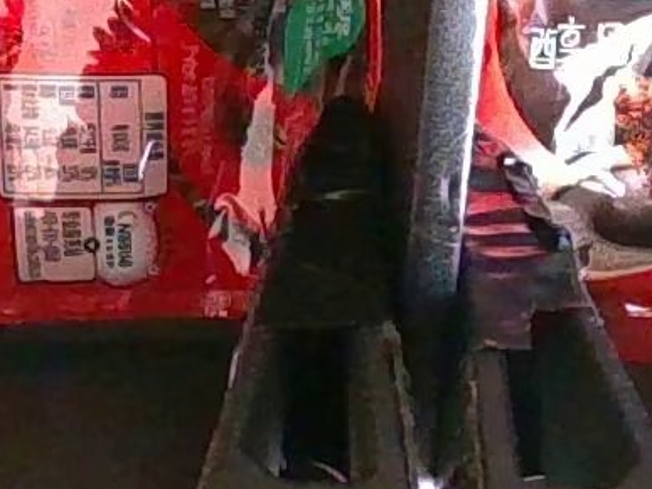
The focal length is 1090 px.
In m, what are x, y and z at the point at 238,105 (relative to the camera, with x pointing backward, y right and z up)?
(-0.169, -0.014, 0.022)

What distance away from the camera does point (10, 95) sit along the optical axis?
16.7 cm

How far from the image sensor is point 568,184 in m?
0.18

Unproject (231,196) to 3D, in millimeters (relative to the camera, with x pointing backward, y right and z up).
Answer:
(-173, -15, 8)

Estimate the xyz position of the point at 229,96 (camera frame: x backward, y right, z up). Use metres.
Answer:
(-0.169, -0.015, 0.023)

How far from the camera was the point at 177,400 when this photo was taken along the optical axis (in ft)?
0.53

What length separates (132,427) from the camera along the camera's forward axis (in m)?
0.15

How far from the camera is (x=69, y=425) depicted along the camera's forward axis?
0.15 m

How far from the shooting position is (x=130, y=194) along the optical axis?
172 millimetres

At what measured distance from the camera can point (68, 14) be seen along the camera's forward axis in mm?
165

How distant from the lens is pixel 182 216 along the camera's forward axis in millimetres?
174

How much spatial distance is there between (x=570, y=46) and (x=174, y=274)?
0.237 ft

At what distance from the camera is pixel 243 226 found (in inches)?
6.88
